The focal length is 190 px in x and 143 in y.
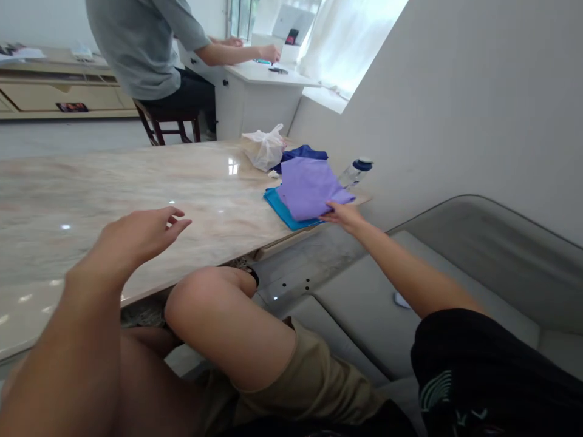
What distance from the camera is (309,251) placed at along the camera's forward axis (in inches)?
45.18

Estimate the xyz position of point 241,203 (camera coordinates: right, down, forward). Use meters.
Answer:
(-0.175, -0.069, 0.642)

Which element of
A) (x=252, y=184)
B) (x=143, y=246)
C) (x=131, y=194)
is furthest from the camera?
(x=252, y=184)

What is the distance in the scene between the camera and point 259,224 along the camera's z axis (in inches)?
23.57

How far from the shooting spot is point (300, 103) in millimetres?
1128

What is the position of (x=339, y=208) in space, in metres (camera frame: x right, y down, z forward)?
(0.124, -0.036, 0.501)

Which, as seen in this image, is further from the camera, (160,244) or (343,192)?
(343,192)

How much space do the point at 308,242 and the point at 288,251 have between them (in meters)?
0.16

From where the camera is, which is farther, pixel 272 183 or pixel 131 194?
pixel 272 183

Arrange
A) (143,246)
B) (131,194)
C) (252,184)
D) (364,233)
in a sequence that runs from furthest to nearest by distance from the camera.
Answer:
(252,184), (131,194), (364,233), (143,246)

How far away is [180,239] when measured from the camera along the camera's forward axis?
511 millimetres

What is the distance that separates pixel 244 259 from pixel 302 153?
681 millimetres

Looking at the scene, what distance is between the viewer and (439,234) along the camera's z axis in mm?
849

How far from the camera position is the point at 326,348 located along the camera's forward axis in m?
0.38

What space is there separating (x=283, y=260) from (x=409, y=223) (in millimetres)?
673

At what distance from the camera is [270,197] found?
2.243ft

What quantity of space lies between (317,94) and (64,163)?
51.14 inches

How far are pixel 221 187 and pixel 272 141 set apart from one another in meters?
0.31

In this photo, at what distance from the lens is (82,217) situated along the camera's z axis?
0.46 meters

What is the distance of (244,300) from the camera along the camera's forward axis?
32.5 centimetres

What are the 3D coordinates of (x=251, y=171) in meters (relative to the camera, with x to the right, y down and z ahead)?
(-0.168, -0.264, 0.784)

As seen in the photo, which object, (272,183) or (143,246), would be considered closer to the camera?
(143,246)

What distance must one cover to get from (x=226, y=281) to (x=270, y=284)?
2.108ft
